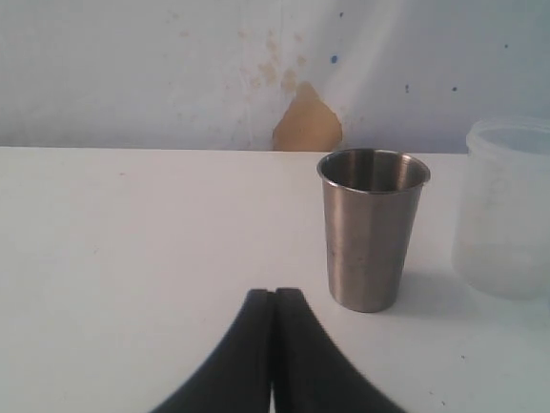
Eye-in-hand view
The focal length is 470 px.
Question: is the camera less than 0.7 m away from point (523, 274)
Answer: yes

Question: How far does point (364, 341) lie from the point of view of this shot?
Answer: 0.378 m

